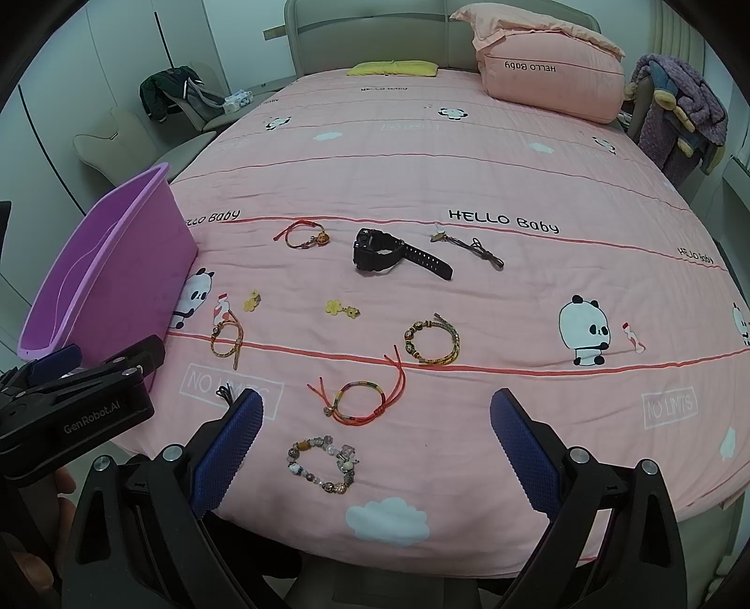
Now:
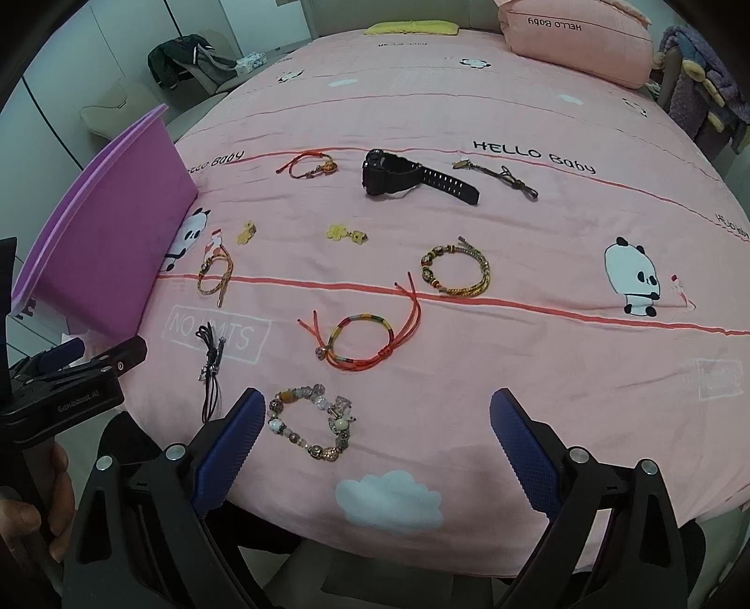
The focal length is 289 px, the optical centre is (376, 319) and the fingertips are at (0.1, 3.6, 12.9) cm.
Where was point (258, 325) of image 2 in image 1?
[273, 387]
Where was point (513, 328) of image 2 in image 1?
[477, 387]
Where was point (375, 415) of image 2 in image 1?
[374, 457]
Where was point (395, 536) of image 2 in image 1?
[395, 546]
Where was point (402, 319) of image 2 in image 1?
[391, 385]
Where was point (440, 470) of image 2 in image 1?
[425, 495]
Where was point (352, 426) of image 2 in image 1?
[356, 466]
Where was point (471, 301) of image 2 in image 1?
[445, 368]
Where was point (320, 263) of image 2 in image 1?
[321, 335]
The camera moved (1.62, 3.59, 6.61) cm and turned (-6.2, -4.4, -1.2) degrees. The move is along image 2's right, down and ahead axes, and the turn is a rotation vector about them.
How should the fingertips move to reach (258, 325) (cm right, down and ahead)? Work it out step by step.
Same point in image 1: (273, 387)
Lens distortion: small
Corrected for the turn = (273, 387) rotated by (6.2, 4.4, 1.2) degrees = (298, 352)
Parallax in x = 298 - 258 = 40 px
Pixels from centre = 298 - 376 = -78 px
Depth = (focal length * move right - pixels from centre * move ahead) / parallax = (289 * 1.62 - (-78) * 6.61) / 40 = (468.18 - (-515.58)) / 40 = 983.76 / 40 = 24.6 cm
Right of the camera: about -10.7 cm
Down from the camera: about 0.6 cm
From the fingertips = (right, down, depth) - fingertips = (-10.7, 0.6, 24.6) - (0.1, 3.6, 12.9) = (-10.8, -3.0, 11.7) cm
Would closing now pinch that exact spot? no
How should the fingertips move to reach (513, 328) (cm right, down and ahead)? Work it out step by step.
Same point in image 1: (477, 387)
Lens distortion: too large to triangulate
Depth: about 21.2 cm
Right of the camera: about 10.9 cm
Down from the camera: about 0.7 cm
From the fingertips = (right, down, depth) - fingertips = (10.9, 0.7, 21.2) - (0.1, 3.6, 12.9) = (10.8, -2.9, 8.3) cm
Would closing now pinch that exact spot? no
